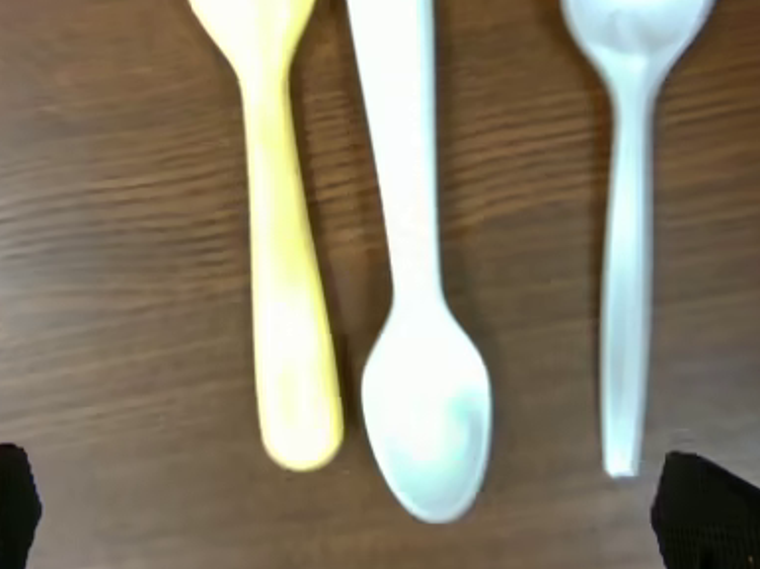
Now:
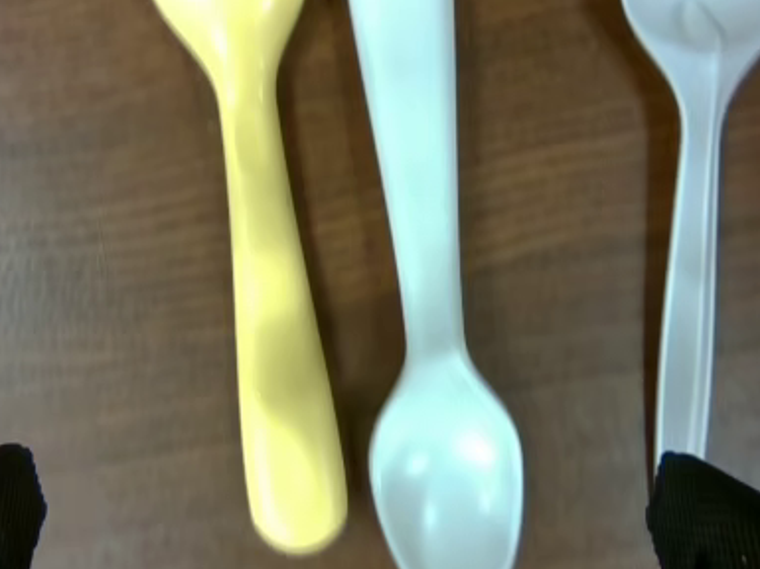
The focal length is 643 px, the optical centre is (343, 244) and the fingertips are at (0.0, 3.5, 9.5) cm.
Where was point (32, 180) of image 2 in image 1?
[84, 154]
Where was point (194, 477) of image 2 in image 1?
[214, 406]
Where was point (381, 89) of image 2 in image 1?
[374, 83]
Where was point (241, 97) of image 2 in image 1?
[261, 90]
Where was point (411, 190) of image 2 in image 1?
[398, 169]
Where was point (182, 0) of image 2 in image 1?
[214, 14]
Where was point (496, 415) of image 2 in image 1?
[469, 357]
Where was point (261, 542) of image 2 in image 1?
[270, 462]
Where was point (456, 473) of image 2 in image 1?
[435, 403]
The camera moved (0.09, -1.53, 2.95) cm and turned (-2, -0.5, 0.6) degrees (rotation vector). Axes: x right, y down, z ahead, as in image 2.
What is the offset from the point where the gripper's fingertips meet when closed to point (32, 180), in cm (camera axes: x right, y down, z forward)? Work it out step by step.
Match in image 1: (84, 154)
Lens distortion: small
Corrected for the turn = (84, 154) rotated by (2, 0.5, -0.6) degrees = (88, 134)
Shift in x = 88 - 32 = 56 px
Pixels from centre = 88 - 343 = -255 px
Depth = (focal length × move right - pixels from centre × move ahead) / shift = (643 × 0.09 - (-255) × 2.95) / 56 = (57.87 - (-752.25)) / 56 = 810.12 / 56 = 14.5 cm
Right of the camera = (x - centre x) × depth / focal length = (32 - 343) × 14.5 / 643 = -7.0 cm
Down from the camera = (y - centre y) × depth / focal length = (180 - 244) × 14.5 / 643 = -1.4 cm
Offset = (right, down, depth) - fingertips = (-7.0, -1.4, 14.5) - (0.0, 3.5, 9.5) = (-7.0, -4.9, 5.0) cm
Between the fingers? no
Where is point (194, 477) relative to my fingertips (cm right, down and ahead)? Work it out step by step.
Match in image 1: (214, 406)
Lens distortion: small
Corrected for the turn = (214, 406) rotated by (2, 0.5, -0.6) degrees = (222, 383)
Shift in y = 383 - 477 = -94 px
Pixels from centre = 383 - 244 = 139 px
Depth = (focal length × move down - pixels from centre × move ahead) / shift = (643 × (-1.53) - 139 × 2.95) / (-94) = (-983.79 - 410.05) / (-94) = -1393.84 / (-94) = 14.8 cm
Right of the camera = (x - centre x) × depth / focal length = (194 - 343) × 14.8 / 643 = -3.4 cm
Down from the camera = (y - centre y) × depth / focal length = (477 - 244) × 14.8 / 643 = 5.4 cm
Offset = (right, down, depth) - fingertips = (-3.4, 5.4, 14.8) - (0.0, 3.5, 9.5) = (-3.4, 1.9, 5.3) cm
Between the fingers? no
